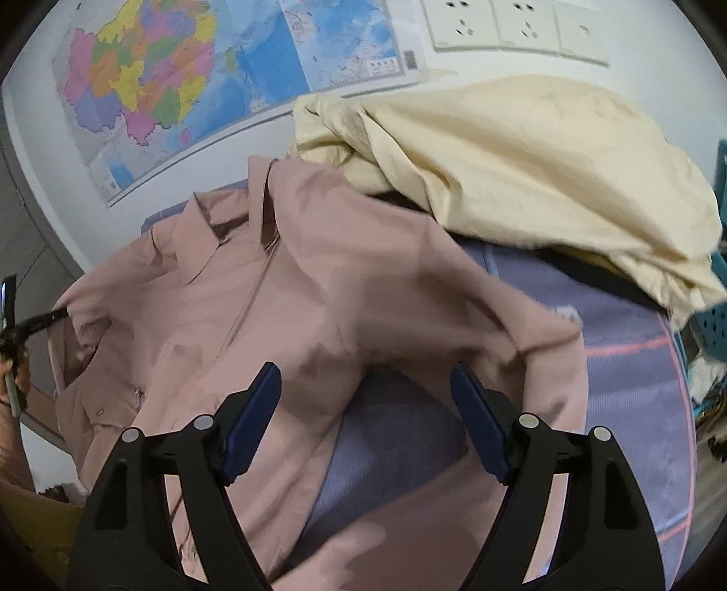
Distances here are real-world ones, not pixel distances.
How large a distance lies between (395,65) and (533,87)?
0.580 ft

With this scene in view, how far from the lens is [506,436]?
6.4cm

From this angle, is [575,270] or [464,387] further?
[575,270]

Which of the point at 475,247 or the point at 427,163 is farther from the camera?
the point at 475,247

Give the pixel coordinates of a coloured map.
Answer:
[182,81]

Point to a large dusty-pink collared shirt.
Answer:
(253, 300)

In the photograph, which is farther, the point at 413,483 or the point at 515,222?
the point at 515,222

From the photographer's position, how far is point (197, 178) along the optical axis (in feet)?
1.533

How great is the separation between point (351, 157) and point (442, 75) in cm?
17.2

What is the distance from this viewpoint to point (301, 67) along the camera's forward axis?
287mm

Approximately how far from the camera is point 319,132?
26.2cm

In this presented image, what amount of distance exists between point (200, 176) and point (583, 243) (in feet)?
2.018

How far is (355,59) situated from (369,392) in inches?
15.27

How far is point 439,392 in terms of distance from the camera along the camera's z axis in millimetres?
178

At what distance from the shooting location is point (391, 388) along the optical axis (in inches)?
7.68

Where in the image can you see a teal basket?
[713, 313]

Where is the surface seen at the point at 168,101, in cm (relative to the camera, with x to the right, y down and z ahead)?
(-36.2, -35.4, 32.4)

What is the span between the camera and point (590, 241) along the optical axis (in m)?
0.149

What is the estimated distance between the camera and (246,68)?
0.288 metres

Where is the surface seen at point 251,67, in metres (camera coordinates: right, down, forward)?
(-0.168, -0.334, 0.286)

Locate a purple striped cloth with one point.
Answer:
(626,391)

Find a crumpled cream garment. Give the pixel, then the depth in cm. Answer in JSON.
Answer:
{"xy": [522, 163], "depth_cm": 16.0}
